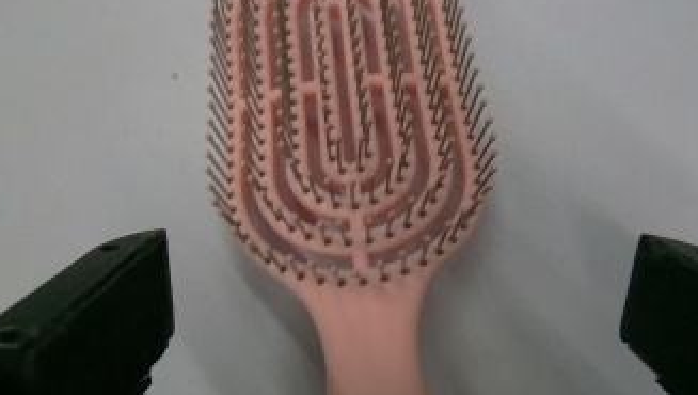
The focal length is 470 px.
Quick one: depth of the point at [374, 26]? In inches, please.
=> ~5.5 in
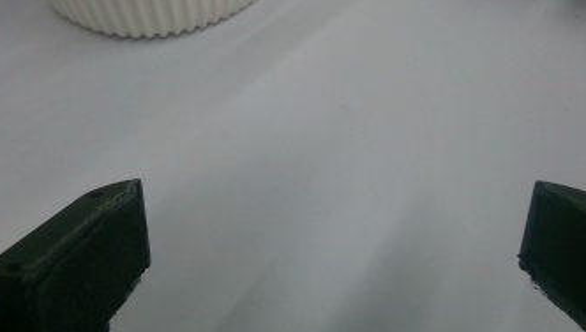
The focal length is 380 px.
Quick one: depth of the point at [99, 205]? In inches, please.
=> ~2.9 in
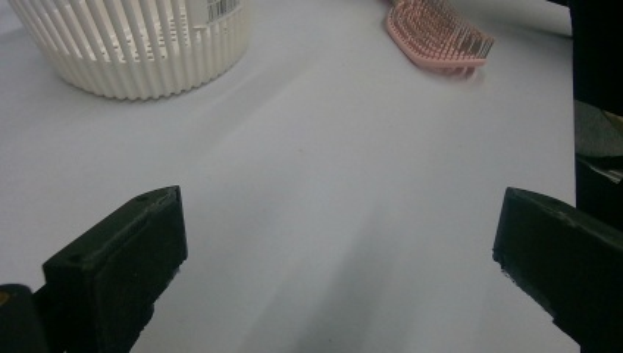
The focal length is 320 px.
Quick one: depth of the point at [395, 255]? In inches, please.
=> ~6.7 in
